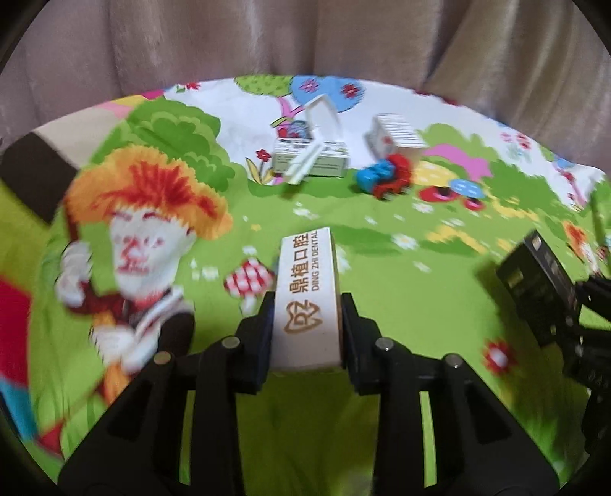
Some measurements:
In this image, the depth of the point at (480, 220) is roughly 202 mm.
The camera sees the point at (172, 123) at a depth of 160 mm.
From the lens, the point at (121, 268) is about 113 mm away.
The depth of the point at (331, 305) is 98 mm.
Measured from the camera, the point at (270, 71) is 277 mm away.
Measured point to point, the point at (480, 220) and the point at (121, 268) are 317 mm apart.
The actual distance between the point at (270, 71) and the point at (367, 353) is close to 358 mm.
